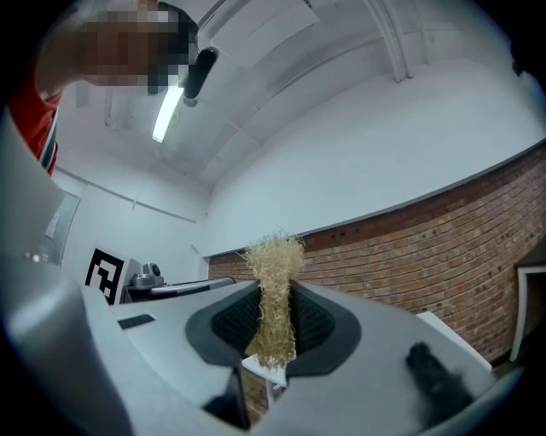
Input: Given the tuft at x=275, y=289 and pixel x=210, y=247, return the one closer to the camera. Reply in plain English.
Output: The tuft at x=275, y=289 and pixel x=210, y=247 differ in depth, and the closer of them is the tuft at x=275, y=289.
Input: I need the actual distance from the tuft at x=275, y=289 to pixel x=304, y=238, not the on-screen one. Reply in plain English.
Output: Straight-line distance, the tuft at x=275, y=289 to pixel x=304, y=238: 1.14m.
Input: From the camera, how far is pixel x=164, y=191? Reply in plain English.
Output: The z-distance from the camera to pixel x=164, y=191 is 2.09m.
